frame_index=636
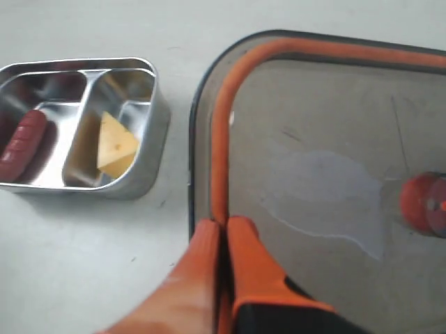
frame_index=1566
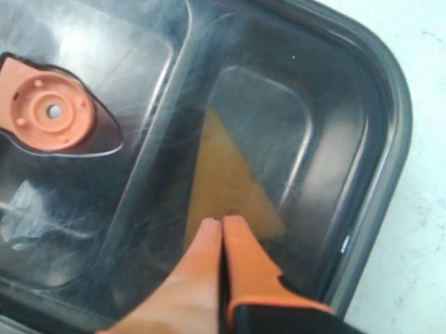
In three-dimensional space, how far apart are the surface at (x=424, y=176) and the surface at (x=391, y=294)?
63 mm.
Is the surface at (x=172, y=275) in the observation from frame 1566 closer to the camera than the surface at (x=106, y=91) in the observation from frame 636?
Yes.
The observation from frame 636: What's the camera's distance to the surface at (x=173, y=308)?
68 mm.
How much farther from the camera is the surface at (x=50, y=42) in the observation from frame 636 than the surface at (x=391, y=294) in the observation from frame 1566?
331 mm.
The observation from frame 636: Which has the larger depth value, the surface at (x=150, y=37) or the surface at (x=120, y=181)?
The surface at (x=150, y=37).
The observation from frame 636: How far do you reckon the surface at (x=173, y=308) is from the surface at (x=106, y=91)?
362 mm.
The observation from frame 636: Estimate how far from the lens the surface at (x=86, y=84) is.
402 mm.
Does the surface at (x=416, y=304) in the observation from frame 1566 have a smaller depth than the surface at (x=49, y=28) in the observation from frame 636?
Yes.
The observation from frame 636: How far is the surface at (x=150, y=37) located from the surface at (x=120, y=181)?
245 mm.
